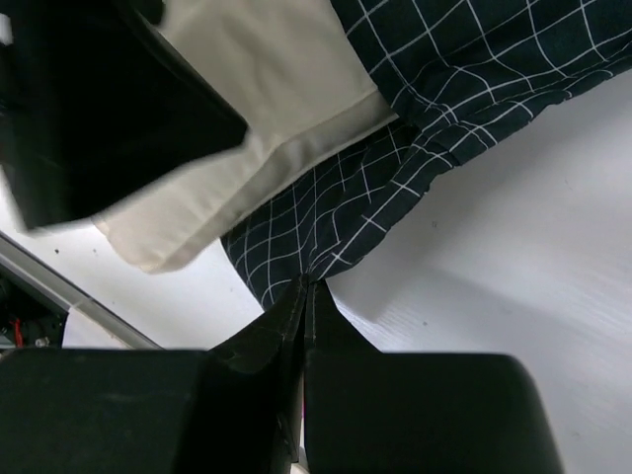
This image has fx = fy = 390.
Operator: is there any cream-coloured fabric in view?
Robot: Yes, there's a cream piece of fabric next to the checked cloth.
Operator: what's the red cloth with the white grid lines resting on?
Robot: It's dark, not red, and it's on a white surface.
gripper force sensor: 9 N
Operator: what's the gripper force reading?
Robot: 9 N
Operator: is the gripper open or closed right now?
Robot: It looks closed, with the jaws together at the dark checked cloth.
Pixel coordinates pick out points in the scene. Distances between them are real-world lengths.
Operator: Now find how far the spot at 560,206 is from the spot at 251,64. A rough figure will do. Write numbers in words.
Robot: seventeen centimetres
Operator: Measure how far the spot located at 326,207 and the spot located at 267,79 are from each other. A rough figure will do. Write numbers in words.
Robot: six centimetres
